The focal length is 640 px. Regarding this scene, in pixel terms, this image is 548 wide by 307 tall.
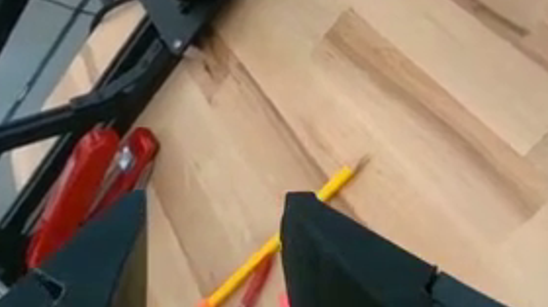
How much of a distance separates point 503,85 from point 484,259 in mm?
99

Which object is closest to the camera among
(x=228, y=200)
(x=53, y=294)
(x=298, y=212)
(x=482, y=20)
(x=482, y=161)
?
(x=53, y=294)

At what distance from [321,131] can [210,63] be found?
159mm

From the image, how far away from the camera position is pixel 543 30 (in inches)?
14.96

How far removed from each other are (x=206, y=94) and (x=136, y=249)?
0.485m

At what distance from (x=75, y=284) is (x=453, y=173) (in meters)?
0.342

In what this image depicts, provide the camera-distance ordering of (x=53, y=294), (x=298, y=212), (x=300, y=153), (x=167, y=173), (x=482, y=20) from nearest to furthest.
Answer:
(x=53, y=294) → (x=298, y=212) → (x=482, y=20) → (x=300, y=153) → (x=167, y=173)

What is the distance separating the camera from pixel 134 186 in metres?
0.588

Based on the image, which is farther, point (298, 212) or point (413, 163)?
point (413, 163)

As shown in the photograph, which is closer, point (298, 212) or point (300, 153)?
point (298, 212)

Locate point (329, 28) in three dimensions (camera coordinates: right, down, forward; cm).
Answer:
(4.0, -9.5, 48.8)

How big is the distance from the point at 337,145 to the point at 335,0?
0.118 metres

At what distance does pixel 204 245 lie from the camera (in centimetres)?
50.8

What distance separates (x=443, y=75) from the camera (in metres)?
0.412

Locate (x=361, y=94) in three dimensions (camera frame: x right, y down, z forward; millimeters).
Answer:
(57, -41, 451)

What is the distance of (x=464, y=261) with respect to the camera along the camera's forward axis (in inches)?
14.57

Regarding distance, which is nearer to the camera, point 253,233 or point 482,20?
point 482,20

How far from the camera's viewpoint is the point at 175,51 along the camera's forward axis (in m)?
0.574

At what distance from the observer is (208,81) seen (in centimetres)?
56.7

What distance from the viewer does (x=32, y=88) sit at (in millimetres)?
2866

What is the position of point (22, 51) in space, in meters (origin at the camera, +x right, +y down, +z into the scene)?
(-1.310, -0.527, 3.117)

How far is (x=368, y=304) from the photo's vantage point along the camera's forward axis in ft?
0.253

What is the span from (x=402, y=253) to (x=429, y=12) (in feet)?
1.219
